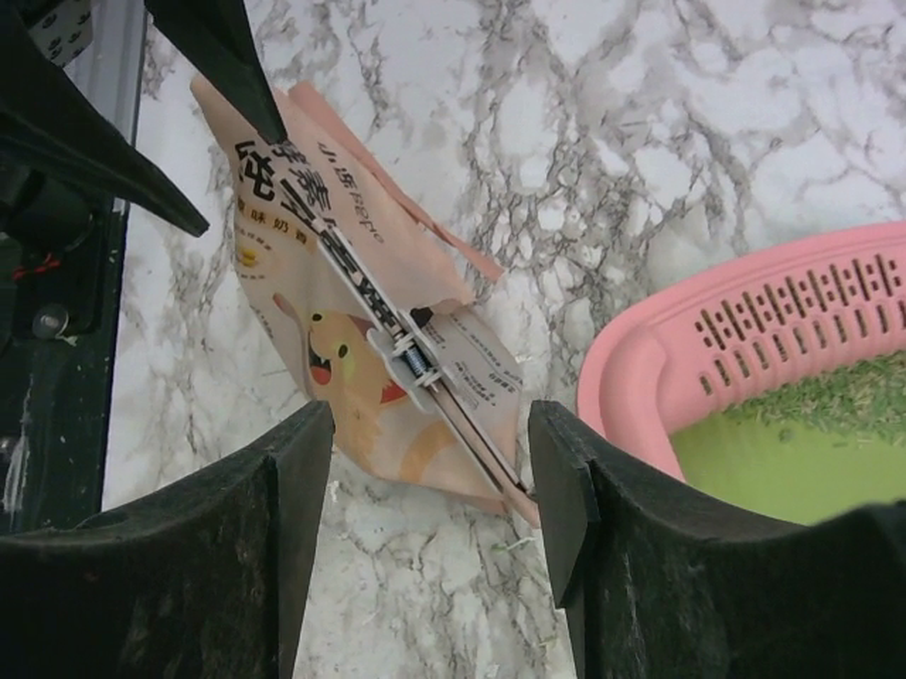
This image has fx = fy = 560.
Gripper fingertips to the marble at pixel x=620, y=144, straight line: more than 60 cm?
No
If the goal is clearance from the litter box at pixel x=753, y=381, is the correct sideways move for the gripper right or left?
Left
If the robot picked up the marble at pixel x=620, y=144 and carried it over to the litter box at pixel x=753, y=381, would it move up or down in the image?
Down
